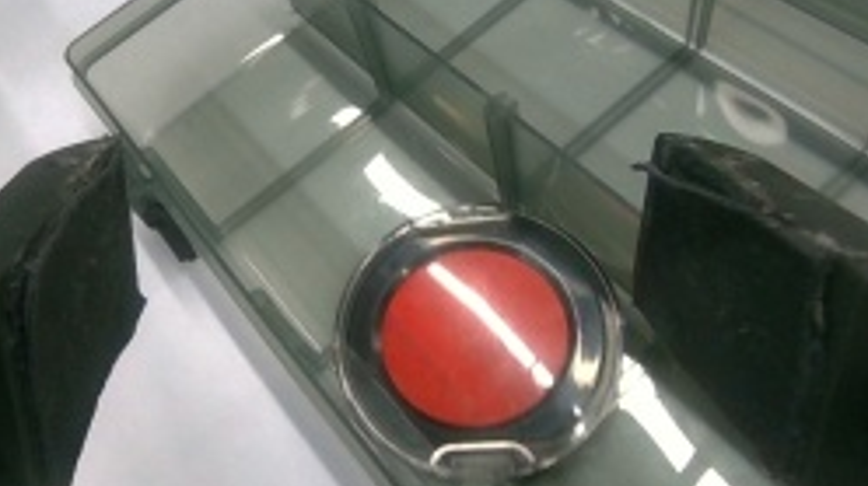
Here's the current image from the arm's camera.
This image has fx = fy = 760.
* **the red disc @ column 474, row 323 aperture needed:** 4 cm
